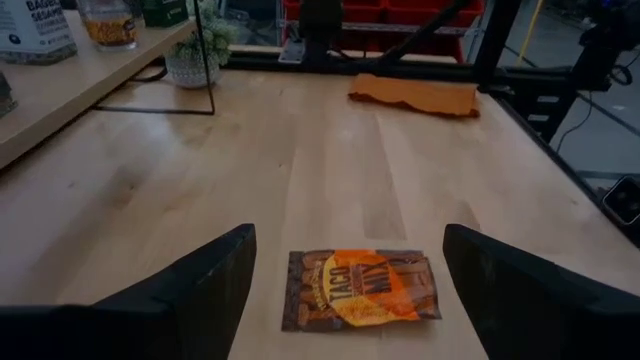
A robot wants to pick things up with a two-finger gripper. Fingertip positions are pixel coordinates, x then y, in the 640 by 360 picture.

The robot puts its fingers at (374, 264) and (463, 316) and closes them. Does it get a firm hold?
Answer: No

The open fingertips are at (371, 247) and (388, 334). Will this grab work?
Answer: Yes

